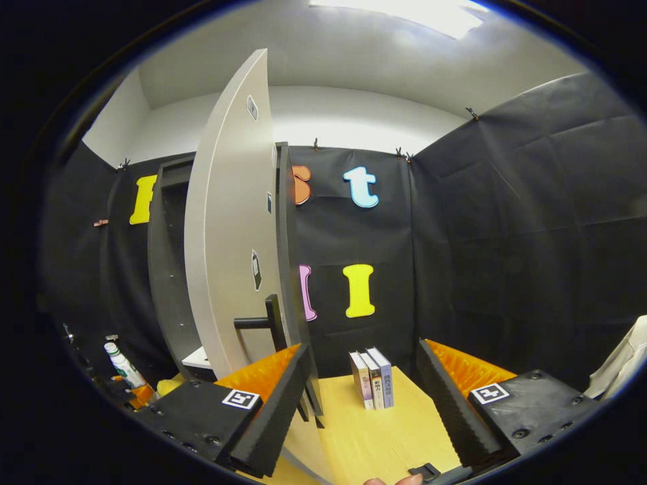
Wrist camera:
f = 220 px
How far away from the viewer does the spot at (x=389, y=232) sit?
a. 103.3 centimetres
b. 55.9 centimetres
a
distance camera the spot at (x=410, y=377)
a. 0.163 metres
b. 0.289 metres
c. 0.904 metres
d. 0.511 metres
c
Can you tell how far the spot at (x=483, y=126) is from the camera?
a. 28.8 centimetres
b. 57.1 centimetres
b
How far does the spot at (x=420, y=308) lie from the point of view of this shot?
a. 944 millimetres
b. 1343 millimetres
a
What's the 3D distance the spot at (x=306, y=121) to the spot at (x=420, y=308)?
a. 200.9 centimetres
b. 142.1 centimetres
b
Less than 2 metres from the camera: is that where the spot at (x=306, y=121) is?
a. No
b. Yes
b
